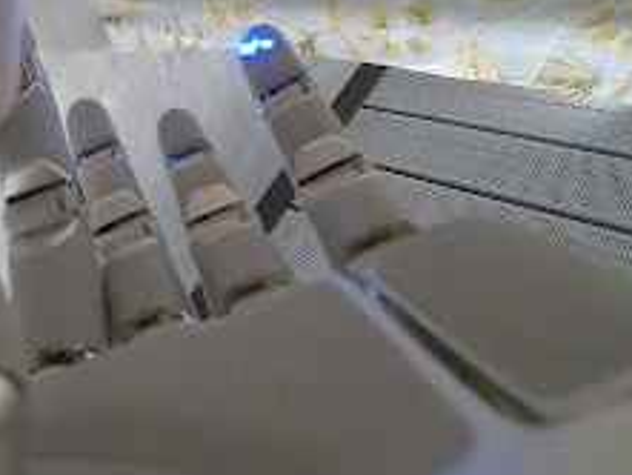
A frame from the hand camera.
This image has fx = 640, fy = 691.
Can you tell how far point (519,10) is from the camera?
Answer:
The depth is 72.4 centimetres.
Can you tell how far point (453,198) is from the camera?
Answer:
The depth is 171.9 centimetres.
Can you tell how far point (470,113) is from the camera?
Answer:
The depth is 189.9 centimetres.
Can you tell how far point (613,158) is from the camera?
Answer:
The depth is 173.2 centimetres.
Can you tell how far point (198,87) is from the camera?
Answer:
The depth is 140.3 centimetres.
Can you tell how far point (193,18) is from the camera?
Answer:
The depth is 94.3 centimetres.
